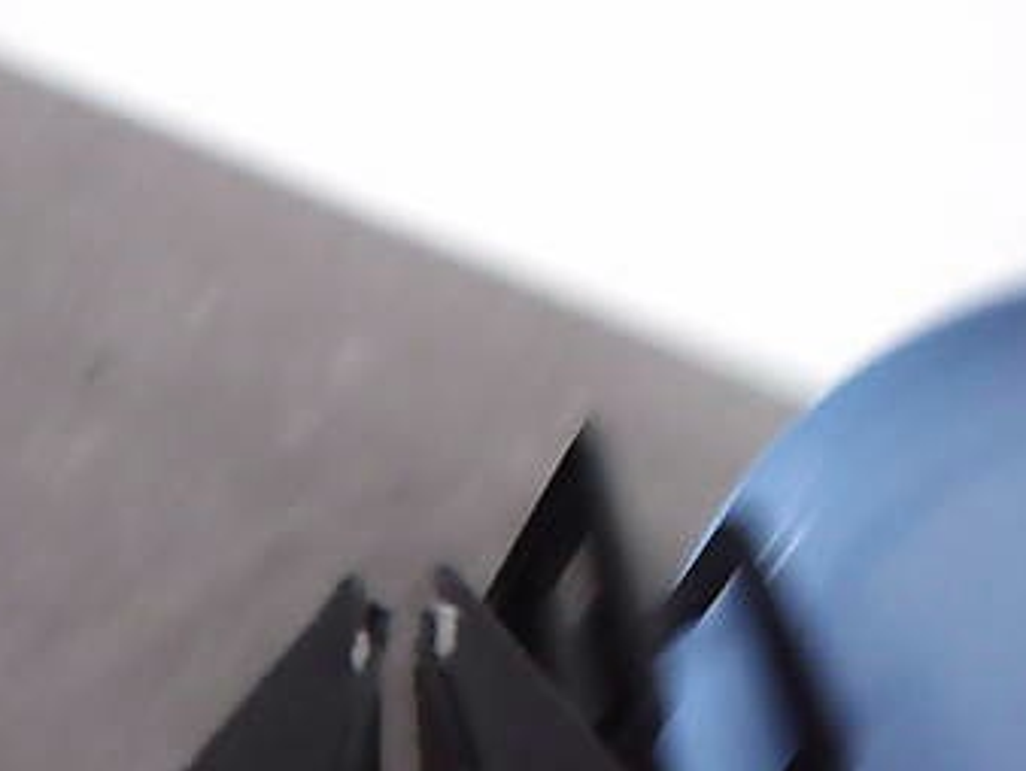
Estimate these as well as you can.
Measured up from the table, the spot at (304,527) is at 0.00 metres.
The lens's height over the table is 0.23 metres.
